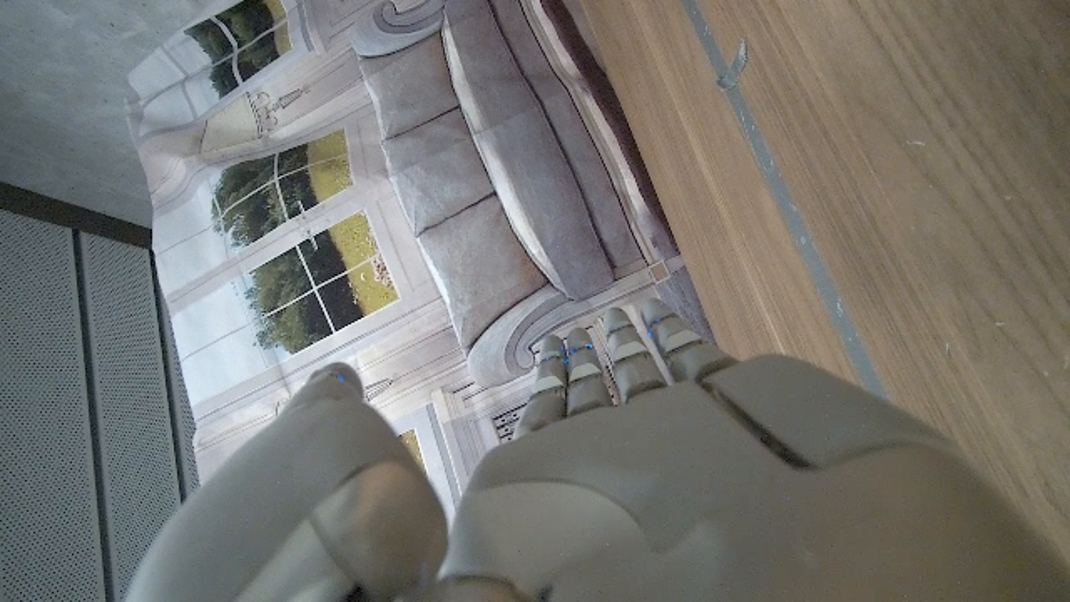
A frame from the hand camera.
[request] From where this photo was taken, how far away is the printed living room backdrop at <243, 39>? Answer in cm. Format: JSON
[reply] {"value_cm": 78.2}
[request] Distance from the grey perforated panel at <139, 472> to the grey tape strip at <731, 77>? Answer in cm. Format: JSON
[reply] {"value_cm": 170.7}
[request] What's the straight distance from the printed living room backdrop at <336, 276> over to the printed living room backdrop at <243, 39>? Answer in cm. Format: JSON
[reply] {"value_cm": 56.6}
